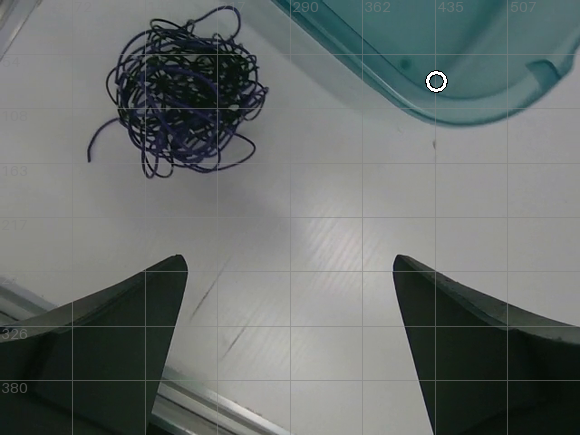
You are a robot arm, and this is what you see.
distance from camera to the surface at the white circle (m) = 0.273
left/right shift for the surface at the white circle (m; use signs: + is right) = +0.126
